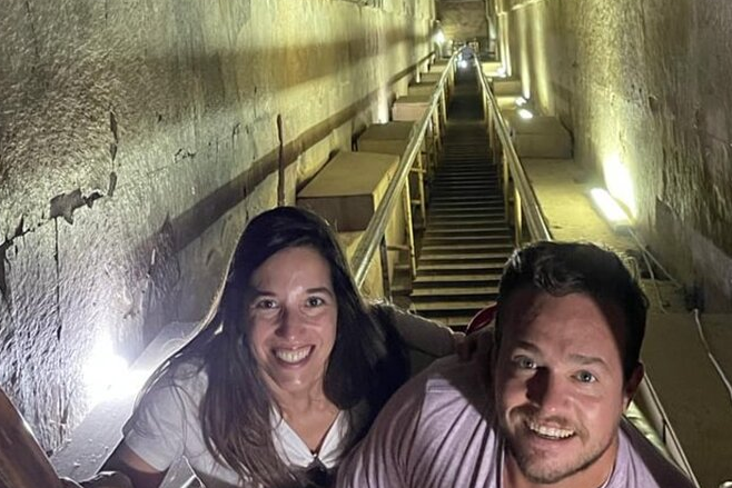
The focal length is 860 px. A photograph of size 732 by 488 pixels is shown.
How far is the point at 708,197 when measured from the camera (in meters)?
3.50

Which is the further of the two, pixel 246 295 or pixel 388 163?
pixel 388 163

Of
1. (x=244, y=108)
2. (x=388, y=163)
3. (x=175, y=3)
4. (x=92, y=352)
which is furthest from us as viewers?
(x=388, y=163)

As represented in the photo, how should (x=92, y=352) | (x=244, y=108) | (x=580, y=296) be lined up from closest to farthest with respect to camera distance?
(x=580, y=296)
(x=92, y=352)
(x=244, y=108)

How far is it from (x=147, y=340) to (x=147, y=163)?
0.59 meters

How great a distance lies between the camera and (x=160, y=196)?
3018 millimetres

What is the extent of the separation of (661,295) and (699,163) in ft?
2.00

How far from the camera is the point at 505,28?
18215mm

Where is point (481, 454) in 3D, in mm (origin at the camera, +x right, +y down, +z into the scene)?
(168, 306, 1252)

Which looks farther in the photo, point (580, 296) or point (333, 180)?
point (333, 180)

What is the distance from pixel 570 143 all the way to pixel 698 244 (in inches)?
155

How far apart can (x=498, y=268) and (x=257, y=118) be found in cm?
271

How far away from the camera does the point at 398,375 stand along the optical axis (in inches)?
67.9

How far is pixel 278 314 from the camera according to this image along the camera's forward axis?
1.57 metres

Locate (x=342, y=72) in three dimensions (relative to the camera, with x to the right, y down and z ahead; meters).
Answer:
(-0.21, -1.53, 7.72)

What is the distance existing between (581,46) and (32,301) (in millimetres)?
6017

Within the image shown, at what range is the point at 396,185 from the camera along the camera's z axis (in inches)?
158

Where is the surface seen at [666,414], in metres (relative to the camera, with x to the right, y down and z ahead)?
(0.78, 0.44, 2.22)

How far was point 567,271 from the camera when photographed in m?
1.22

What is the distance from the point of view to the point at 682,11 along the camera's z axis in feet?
12.4

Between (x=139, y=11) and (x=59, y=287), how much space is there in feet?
3.54

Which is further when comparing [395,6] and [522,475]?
[395,6]

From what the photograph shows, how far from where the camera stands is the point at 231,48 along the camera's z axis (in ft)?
13.2
